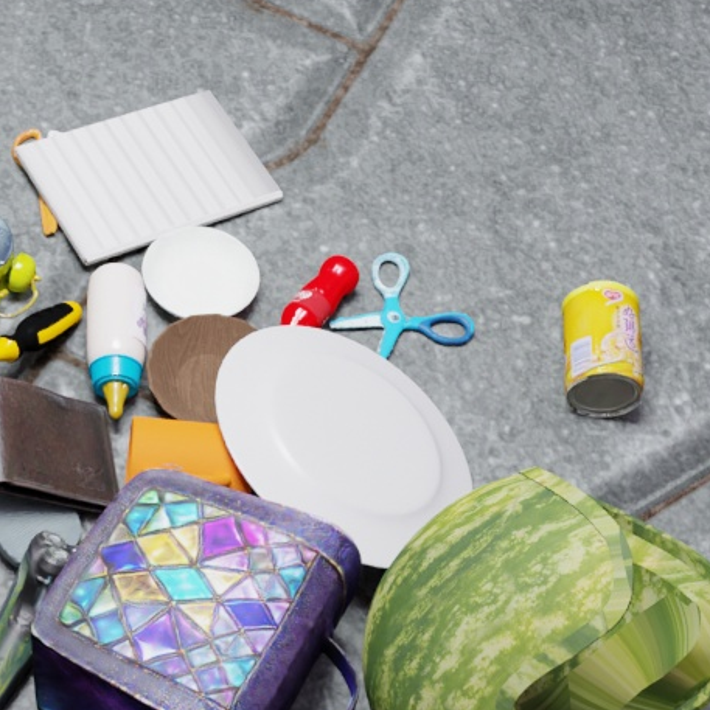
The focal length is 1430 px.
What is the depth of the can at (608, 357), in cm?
125.4
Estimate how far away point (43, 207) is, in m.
1.306
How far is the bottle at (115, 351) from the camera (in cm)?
120.6
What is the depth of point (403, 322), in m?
1.276
